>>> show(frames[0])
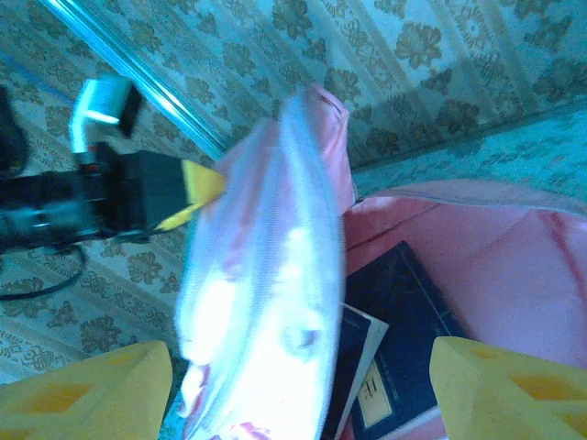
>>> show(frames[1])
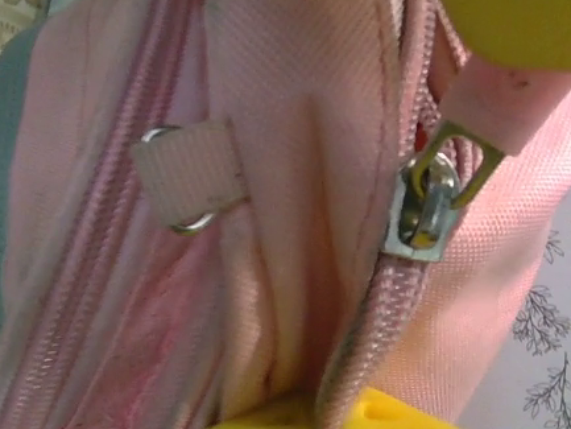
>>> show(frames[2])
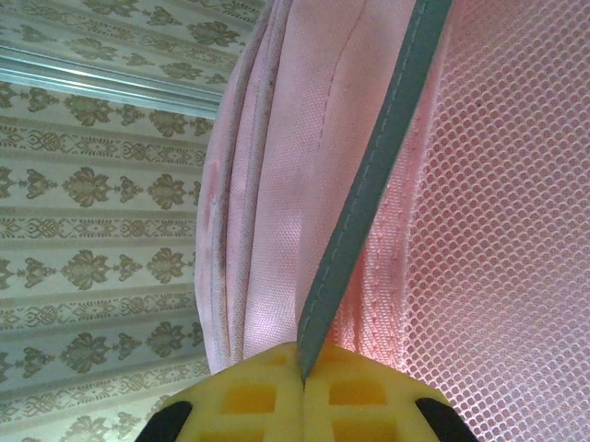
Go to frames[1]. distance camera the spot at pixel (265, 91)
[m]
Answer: Approx. 0.073 m
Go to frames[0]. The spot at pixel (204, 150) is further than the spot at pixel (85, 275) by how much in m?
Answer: Approx. 0.200 m
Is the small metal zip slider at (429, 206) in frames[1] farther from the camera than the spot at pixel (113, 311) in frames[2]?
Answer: Nope
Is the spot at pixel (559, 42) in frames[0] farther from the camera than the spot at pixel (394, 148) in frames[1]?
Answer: Yep
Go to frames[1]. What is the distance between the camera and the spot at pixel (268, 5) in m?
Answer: Approx. 0.072 m
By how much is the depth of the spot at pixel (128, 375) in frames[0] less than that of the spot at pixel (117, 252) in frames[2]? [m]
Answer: 0.565 m
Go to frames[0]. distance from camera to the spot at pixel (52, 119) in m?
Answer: Approx. 0.635 m
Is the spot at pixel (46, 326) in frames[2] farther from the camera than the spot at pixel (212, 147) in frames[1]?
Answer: Yep
